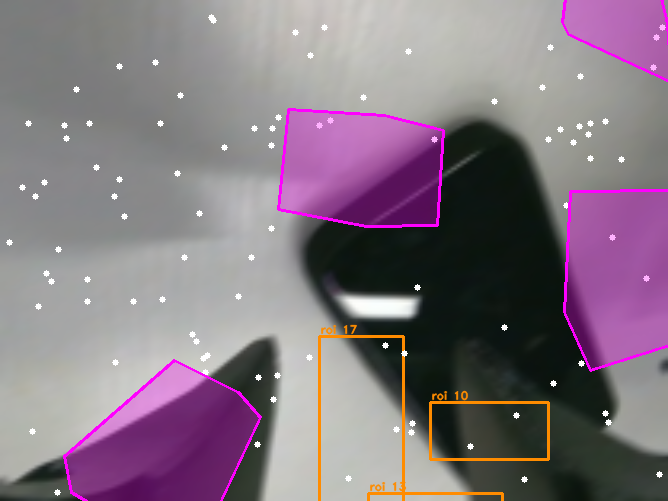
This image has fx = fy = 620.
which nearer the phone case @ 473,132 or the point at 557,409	The point at 557,409.
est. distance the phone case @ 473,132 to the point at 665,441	24.2 cm.
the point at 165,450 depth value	8.2 cm.
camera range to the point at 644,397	29.2 cm.
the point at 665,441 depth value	32.1 cm.
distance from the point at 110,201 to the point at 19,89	3.2 cm.
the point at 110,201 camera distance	16.0 cm.
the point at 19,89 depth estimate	14.2 cm.
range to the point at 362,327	19.1 cm.
